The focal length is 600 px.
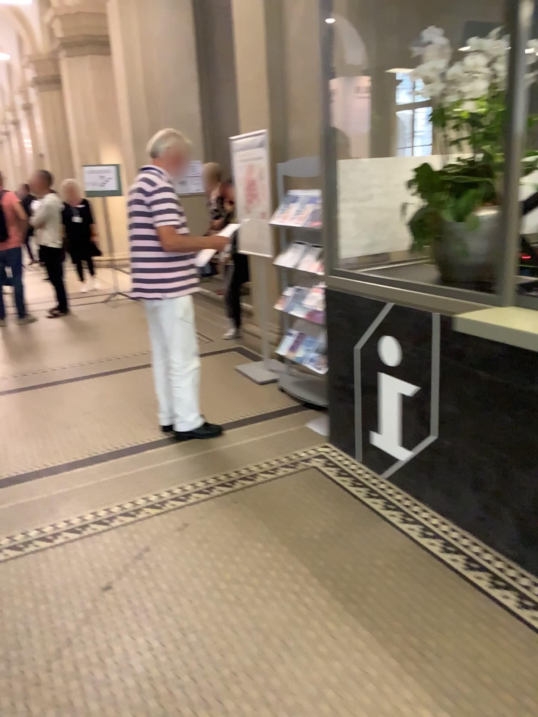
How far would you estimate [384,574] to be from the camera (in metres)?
2.30

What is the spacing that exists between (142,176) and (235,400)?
1691 mm

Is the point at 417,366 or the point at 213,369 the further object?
the point at 213,369

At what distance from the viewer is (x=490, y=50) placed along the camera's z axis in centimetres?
226

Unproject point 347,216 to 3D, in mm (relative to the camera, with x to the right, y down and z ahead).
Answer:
(411, -749, 3168)

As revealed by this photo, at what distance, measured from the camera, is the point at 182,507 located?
2.87m

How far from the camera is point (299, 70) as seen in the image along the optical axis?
14.5 ft

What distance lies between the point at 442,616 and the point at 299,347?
2.36 metres

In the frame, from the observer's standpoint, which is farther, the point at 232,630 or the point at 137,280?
the point at 137,280

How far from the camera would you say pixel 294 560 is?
95.1 inches

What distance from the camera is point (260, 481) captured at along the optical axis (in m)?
3.07

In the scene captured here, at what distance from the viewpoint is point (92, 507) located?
292 centimetres

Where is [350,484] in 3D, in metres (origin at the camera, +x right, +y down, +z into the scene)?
(0.40, 0.64, 2.97)

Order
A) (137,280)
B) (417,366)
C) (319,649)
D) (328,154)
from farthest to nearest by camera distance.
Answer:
(137,280)
(328,154)
(417,366)
(319,649)

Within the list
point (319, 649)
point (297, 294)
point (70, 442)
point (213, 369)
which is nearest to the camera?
point (319, 649)

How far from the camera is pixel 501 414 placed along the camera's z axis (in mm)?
2254

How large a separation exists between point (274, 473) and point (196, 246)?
1.31m

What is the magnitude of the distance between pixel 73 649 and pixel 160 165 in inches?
94.8

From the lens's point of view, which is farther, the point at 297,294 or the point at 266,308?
the point at 266,308

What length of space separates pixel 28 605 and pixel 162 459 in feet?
4.06

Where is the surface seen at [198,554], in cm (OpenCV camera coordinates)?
(-30, 83, 249)

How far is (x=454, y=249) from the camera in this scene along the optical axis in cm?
265

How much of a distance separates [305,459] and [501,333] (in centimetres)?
159
